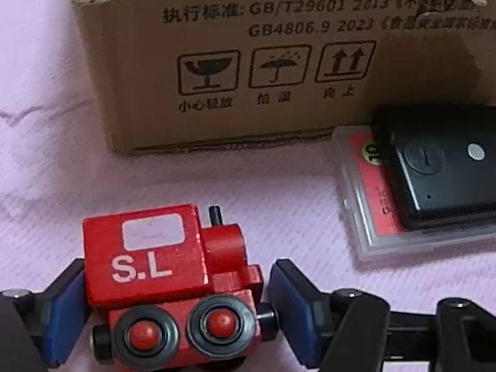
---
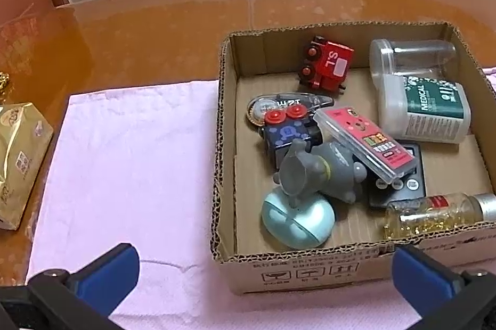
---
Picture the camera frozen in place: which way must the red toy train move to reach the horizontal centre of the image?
left
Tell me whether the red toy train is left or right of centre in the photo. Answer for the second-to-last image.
left
